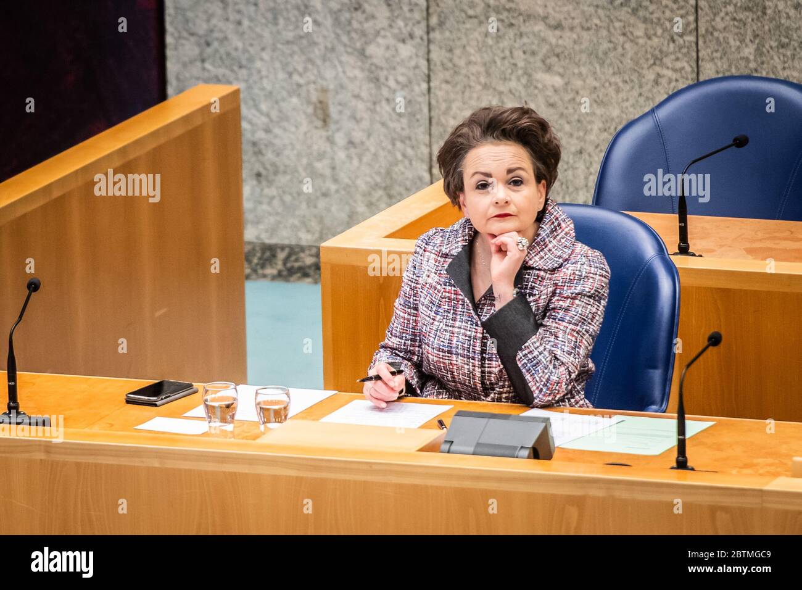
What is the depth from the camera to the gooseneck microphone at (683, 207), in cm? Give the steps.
Opposite edges: (736, 136), (684, 255)
True span parallel to the image plane ≈ 38.2 cm
Span in pixels = √((736 - 684)² + (255 - 136)²) = 130 px
Focal length ≈ 2490 px
Distance = focal length × true span / span in pixels = 2490 × 38.2 / 130 = 731.7 cm
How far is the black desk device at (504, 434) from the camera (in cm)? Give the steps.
Opposite edges: (446, 432), (553, 440)
True span parallel to the image plane ≈ 16.7 cm
Span in pixels = √((553 - 446)² + (440 - 432)²) = 107 px
Distance = focal length × true span / span in pixels = 2490 × 16.7 / 107 = 388.6 cm
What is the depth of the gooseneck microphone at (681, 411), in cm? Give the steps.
Opposite edges: (711, 332), (680, 469)
True span parallel to the image plane ≈ 23.0 cm
Span in pixels = √((711 - 680)² + (469 - 332)²) = 140 px
Distance = focal length × true span / span in pixels = 2490 × 23.0 / 140 = 409.1 cm
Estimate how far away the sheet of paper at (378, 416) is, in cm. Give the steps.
Opposite edges: (321, 421), (452, 406)
True span parallel to the image plane ≈ 26.0 cm
Span in pixels = √((452 - 321)² + (421 - 406)²) = 132 px
Distance = focal length × true span / span in pixels = 2490 × 26.0 / 132 = 490.5 cm
